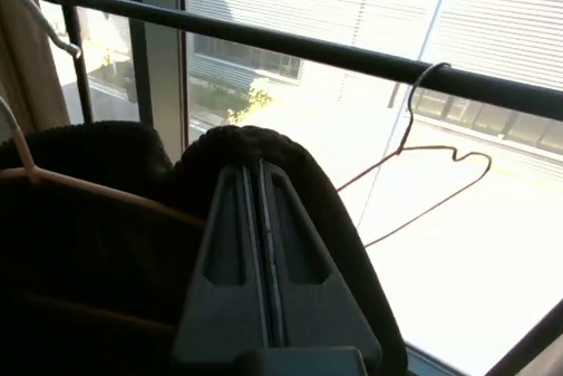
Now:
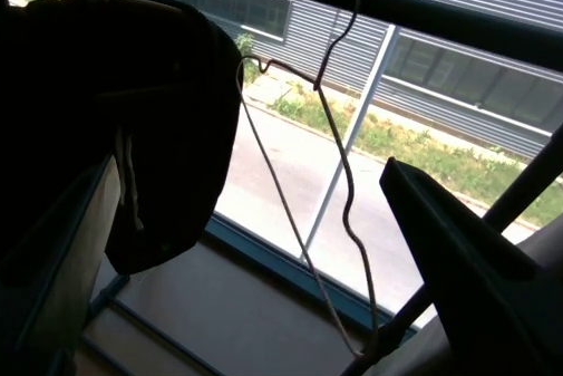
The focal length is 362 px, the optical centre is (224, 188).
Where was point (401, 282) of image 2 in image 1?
[432, 314]
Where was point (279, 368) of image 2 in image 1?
out of view
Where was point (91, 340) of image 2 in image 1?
out of view
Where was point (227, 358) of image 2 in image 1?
out of view
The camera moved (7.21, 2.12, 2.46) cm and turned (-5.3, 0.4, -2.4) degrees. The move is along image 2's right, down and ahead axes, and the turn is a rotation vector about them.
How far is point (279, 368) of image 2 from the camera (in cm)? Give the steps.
Match in image 1: out of view, so can't triangulate
Estimated depth ≈ 108.5 cm
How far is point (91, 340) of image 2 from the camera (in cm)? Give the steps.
Match in image 1: out of view, so can't triangulate
Estimated depth ≈ 113.0 cm
